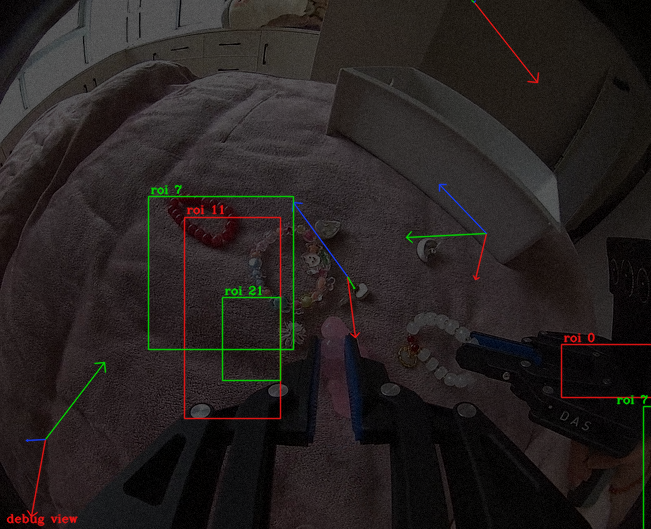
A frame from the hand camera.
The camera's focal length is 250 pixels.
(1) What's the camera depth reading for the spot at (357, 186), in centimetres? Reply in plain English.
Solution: The camera is 25.1 centimeters from the spot at (357, 186).
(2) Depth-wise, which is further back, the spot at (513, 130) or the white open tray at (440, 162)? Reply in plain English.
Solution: The spot at (513, 130) lies farther out.
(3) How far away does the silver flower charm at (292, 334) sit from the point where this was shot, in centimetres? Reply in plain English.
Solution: 17.7 centimeters, roughly.
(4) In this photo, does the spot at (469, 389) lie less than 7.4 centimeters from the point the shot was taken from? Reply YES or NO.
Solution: NO
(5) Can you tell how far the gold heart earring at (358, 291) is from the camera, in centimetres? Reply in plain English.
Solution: The depth is 20.5 centimeters.
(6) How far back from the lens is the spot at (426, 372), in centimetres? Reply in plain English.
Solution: 18.1 centimeters or so.
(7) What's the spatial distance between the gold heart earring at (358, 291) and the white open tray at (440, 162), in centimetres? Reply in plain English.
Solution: Estimated: 16.7 centimeters.
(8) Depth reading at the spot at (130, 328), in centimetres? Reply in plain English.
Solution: 14.8 centimeters, roughly.
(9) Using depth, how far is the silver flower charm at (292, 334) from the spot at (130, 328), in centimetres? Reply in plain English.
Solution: It comes to 13.2 centimeters.
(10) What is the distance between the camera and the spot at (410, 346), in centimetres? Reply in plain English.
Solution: I'd say 18.8 centimeters.
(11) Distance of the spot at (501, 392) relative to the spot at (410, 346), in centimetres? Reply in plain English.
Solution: Somewhere around 11.3 centimeters.
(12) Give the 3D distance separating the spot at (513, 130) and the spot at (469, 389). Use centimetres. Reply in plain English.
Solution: approx 122.8 centimeters
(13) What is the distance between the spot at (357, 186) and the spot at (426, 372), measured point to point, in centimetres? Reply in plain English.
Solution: It comes to 19.4 centimeters.
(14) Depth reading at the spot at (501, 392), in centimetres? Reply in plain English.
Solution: It's about 17.7 centimeters away.
